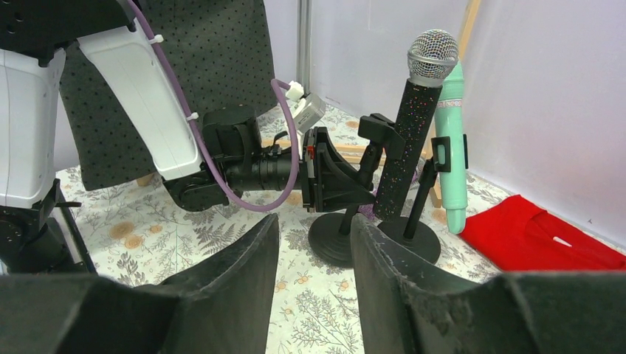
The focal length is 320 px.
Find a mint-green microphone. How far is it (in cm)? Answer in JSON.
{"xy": [449, 114], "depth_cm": 40.1}
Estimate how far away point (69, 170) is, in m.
0.666
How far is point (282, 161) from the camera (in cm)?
42.1
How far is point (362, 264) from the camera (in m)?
0.109
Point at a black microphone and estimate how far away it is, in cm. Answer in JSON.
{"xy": [433, 51], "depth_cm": 32.4}
